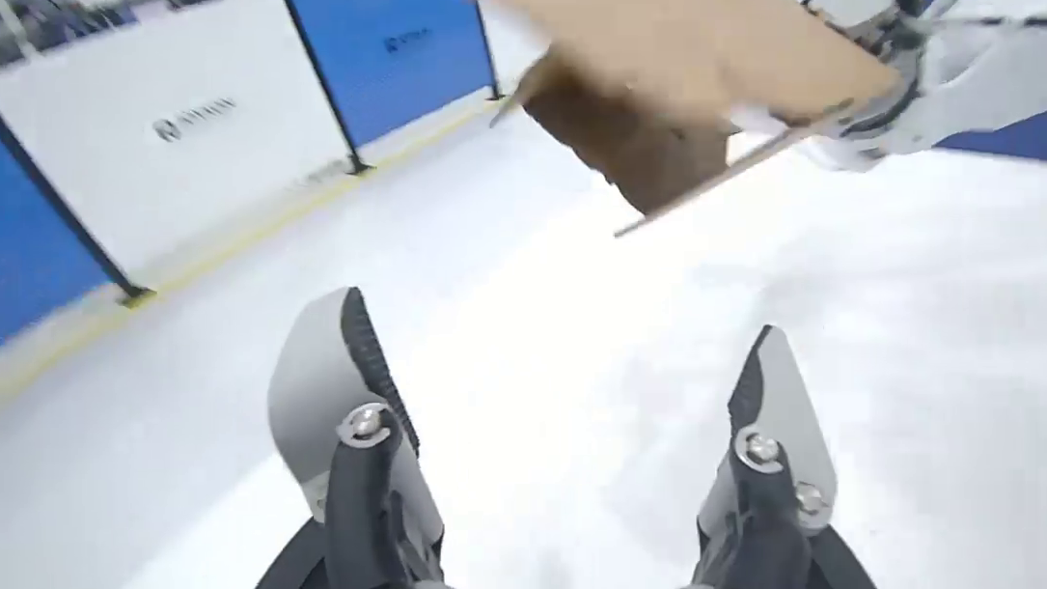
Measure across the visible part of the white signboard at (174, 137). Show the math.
Physical size: about 92.1 cm
Edges: (127, 28), (215, 229)
Size in pixels = sqrt((215 - 127)^2 + (229 - 28)^2) = 219 px
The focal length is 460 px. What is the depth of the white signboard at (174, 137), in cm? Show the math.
Distance = focal length * physical size / size in pixels = 460 * 92.1 / 219 = 193.5 cm
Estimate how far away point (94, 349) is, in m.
1.77
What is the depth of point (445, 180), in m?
2.58
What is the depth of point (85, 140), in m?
1.78
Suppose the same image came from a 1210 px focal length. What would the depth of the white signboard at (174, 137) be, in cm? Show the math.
Distance = focal length * physical size / size in pixels = 1210 * 92.1 / 219 = 508.9 cm
